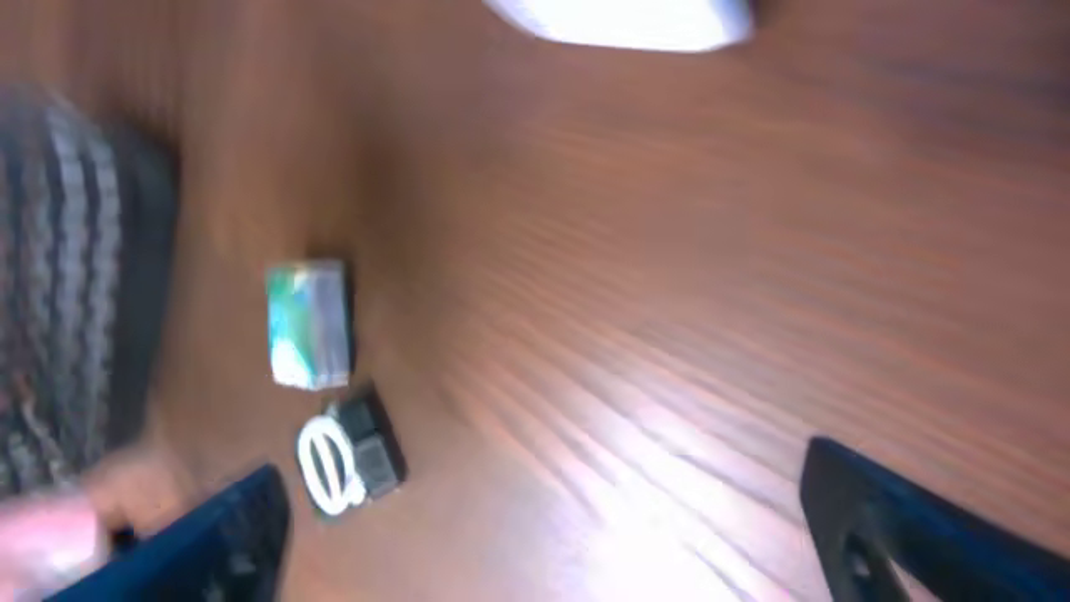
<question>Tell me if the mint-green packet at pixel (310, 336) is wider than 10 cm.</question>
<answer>no</answer>
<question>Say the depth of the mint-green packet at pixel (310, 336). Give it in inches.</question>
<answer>approximately 12.9 in</answer>
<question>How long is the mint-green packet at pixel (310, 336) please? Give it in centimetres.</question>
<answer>approximately 7.7 cm</answer>
